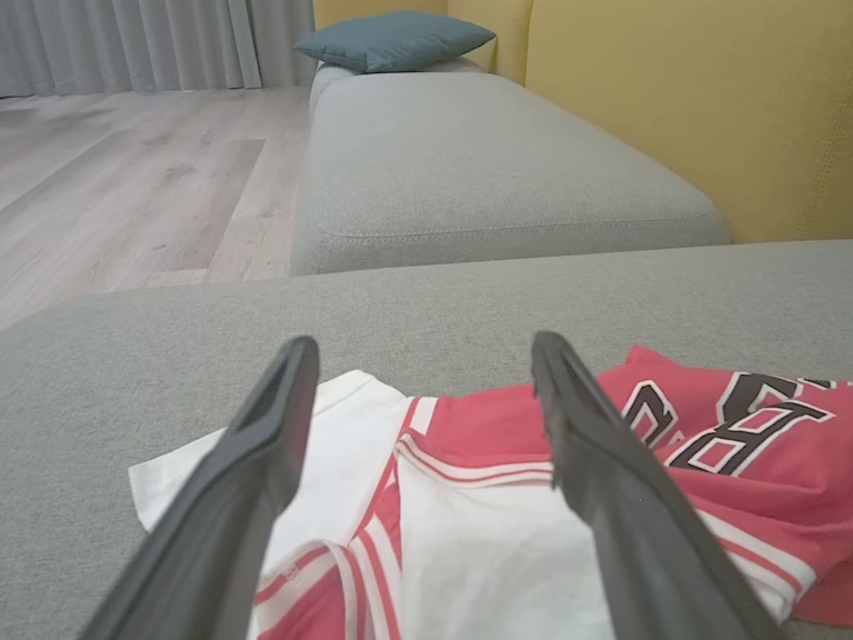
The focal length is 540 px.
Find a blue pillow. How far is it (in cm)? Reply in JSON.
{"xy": [404, 39], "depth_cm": 161.3}
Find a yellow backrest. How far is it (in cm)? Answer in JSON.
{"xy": [819, 53], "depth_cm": 59.1}
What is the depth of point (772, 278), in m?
0.430
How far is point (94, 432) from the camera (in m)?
0.299
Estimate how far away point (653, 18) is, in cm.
90.7
